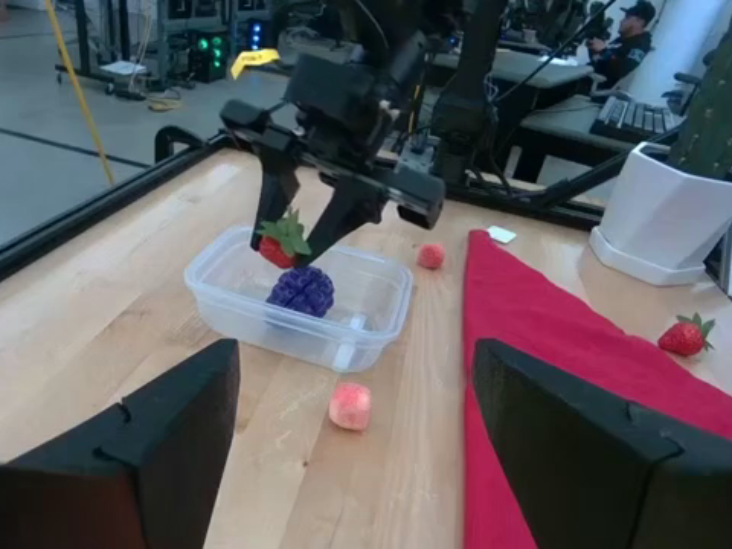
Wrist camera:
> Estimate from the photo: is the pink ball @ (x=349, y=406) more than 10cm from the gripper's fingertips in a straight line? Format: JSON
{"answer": true}
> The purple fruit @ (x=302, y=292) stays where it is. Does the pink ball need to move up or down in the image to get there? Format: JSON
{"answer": "up"}
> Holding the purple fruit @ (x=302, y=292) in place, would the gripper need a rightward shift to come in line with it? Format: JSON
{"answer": false}
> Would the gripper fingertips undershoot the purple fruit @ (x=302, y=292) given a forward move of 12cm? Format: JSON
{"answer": true}
